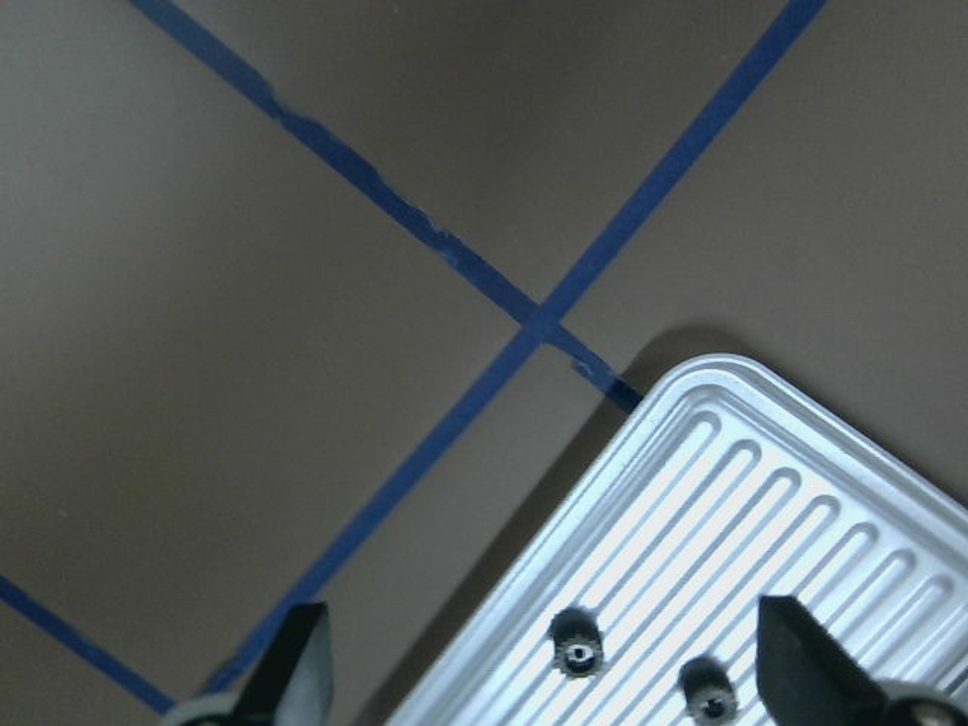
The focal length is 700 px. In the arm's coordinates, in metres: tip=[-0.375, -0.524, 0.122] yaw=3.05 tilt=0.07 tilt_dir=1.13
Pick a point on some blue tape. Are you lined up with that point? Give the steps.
Blue tape: at (11, 593)
Going straight down, the gripper lands at: (525, 454)
Gap right in the picture ≈ -0.233 m
Gap up in the picture ≈ -0.065 m
Picture right, in the arm's axes = (cos(yaw), sin(yaw)) = (cos(3.05), sin(3.05)) = (-0.996, 0.091)
Picture up, in the arm's axes = (-sin(yaw), cos(yaw)) = (-0.091, -0.996)
Move = gap right × picture right + gap up × picture up = -0.233 × (-0.996, 0.091) + (-0.065) × (-0.091, -0.996) = (0.238, 0.044) m
New position = tip + move = (-0.375, -0.524) + (0.238, 0.044) = (-0.137, -0.480) m
Length of the move = √(0.238² + 0.044²) = 0.242 m
Lined up (within 0.02 m)? 0.242 ≥ 0.02, so no
